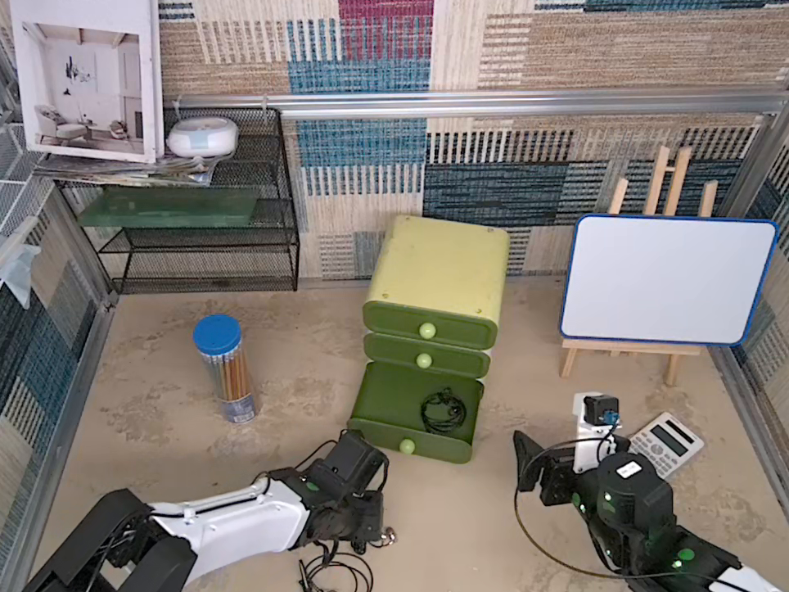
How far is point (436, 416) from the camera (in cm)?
102.5
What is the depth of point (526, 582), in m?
0.866
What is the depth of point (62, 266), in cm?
113.4
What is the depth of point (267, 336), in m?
1.169
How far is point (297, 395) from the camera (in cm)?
106.6
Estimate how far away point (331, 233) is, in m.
1.186
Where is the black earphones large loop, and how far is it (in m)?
(425, 404), 1.035 m
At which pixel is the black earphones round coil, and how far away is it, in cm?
(441, 410), 103.3 cm
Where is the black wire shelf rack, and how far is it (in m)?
(236, 232), 1.168 m
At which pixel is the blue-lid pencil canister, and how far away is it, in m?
(218, 338), 0.887 m
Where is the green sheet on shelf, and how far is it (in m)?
(107, 210), 1.022 m
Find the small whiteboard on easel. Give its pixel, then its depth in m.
(637, 283), 0.996 m
